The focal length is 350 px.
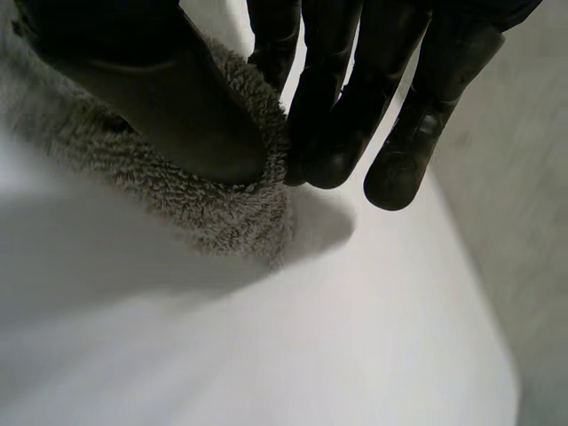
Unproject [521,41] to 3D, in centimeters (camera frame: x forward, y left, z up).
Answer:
(54.2, -37.7, 26.4)

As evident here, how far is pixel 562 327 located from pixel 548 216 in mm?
185

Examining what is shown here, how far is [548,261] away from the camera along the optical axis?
0.566 m

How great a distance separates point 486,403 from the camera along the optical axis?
1.553 feet

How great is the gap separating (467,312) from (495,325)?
0.431 feet

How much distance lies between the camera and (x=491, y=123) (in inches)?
22.99

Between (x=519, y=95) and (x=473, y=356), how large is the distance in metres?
0.411

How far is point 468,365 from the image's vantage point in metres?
0.469

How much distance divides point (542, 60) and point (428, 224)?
303 mm

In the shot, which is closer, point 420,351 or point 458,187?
point 420,351

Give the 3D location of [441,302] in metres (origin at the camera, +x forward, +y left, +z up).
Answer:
(0.479, -0.221, -0.127)

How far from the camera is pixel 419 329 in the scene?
15.78 inches

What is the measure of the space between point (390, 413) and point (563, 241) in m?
0.445

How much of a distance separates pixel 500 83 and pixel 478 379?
18.04 inches

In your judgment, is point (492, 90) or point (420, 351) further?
point (492, 90)

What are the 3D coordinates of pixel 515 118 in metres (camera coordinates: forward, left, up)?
(0.563, -0.381, 0.149)

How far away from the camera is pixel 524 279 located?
591 mm

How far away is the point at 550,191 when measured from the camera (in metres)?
0.549

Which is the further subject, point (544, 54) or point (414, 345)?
point (544, 54)

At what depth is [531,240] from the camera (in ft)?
1.889

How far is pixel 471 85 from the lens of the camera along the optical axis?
593mm
